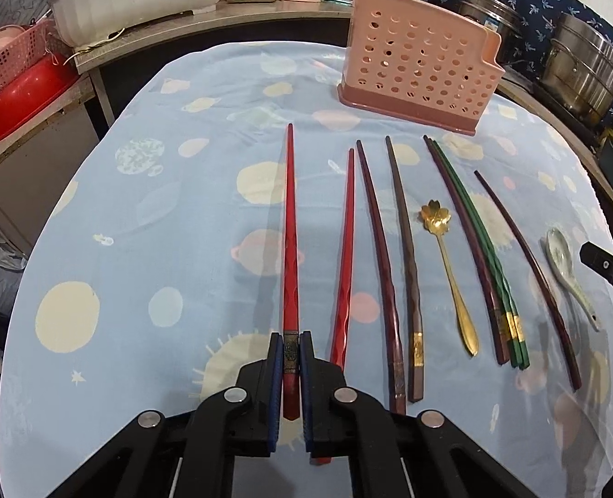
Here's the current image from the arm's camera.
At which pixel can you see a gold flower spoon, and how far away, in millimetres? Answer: (x=446, y=263), 187 mm
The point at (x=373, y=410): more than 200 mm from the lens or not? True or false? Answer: False.
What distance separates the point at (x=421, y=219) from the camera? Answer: 207 mm.
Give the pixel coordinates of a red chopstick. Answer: (x=289, y=245)
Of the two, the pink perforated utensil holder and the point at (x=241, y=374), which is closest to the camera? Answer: The point at (x=241, y=374).
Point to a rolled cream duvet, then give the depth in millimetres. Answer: Not visible.
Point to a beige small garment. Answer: Not visible.
